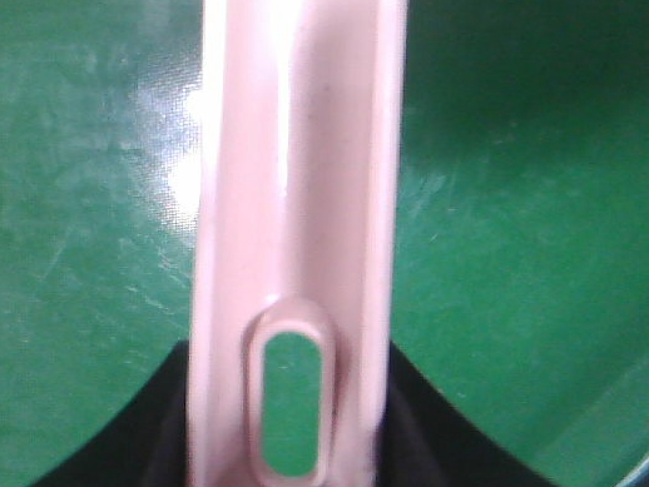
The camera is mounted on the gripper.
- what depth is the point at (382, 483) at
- Around 2.9 inches
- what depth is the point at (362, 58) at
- Around 4.1 inches
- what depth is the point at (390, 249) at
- Around 4.0 inches
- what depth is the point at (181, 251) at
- Around 8.6 inches
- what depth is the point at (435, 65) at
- Around 7.2 inches
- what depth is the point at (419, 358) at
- Around 8.9 inches
